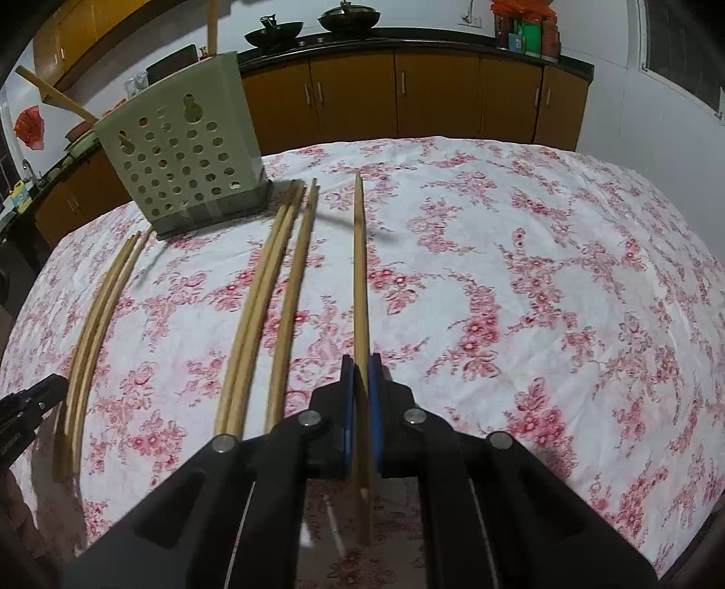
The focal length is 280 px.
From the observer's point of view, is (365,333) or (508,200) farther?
(508,200)

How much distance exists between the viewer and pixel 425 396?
0.388 ft

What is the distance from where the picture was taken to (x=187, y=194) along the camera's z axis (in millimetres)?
195

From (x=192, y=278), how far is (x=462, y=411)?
0.642ft

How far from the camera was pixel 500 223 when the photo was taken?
7.54 inches

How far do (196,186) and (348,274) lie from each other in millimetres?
154

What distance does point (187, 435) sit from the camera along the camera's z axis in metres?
0.11

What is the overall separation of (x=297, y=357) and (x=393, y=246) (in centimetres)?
9.6

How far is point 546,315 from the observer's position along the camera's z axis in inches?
5.36

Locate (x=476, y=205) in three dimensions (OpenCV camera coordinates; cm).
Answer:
(9.6, -7.4, 20.8)

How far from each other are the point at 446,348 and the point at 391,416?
2.41 inches

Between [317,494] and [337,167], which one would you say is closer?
[317,494]

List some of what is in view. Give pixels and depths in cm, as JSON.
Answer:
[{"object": "single chopstick", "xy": [360, 267], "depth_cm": 16.9}]

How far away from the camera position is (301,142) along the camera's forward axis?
119.8cm

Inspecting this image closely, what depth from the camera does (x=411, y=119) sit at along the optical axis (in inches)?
44.55

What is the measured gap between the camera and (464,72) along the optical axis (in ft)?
3.00

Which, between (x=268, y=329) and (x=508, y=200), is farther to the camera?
(x=508, y=200)

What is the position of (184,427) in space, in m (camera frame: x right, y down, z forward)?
(-0.093, 0.069, 0.113)
